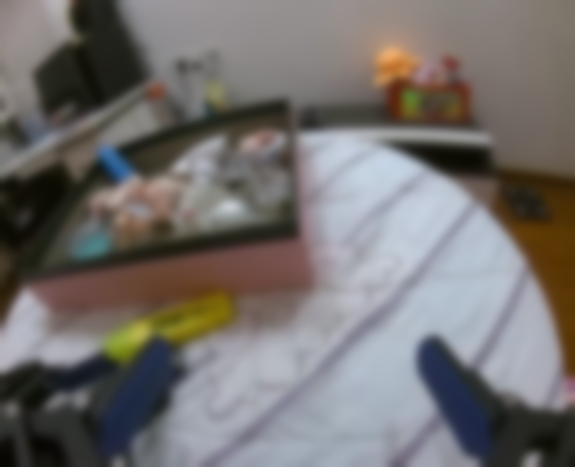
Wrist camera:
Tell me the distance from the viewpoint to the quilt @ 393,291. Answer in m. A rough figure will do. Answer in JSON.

{"answer_m": 0.18}

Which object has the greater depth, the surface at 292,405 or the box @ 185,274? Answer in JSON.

{"answer": "box @ 185,274"}

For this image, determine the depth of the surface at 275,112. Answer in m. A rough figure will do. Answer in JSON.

{"answer_m": 0.34}

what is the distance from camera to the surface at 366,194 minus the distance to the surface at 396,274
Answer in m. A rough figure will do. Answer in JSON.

{"answer_m": 0.07}

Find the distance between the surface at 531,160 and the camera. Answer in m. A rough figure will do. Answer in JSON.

{"answer_m": 1.17}

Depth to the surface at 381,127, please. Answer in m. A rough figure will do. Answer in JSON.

{"answer_m": 1.03}

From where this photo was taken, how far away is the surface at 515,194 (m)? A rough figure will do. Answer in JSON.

{"answer_m": 1.18}

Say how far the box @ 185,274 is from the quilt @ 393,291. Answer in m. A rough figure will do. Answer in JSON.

{"answer_m": 0.14}

